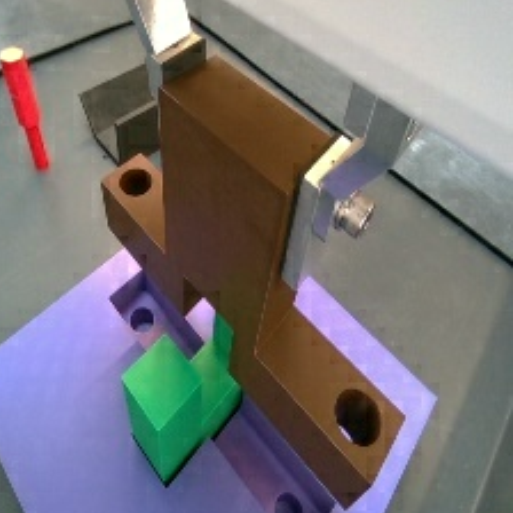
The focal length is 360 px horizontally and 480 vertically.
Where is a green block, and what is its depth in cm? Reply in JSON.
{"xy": [161, 390], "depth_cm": 17.9}
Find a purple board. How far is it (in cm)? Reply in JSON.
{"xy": [49, 401], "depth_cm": 22.8}
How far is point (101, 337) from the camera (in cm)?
25.3
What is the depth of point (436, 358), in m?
0.330
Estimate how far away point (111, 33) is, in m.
0.582
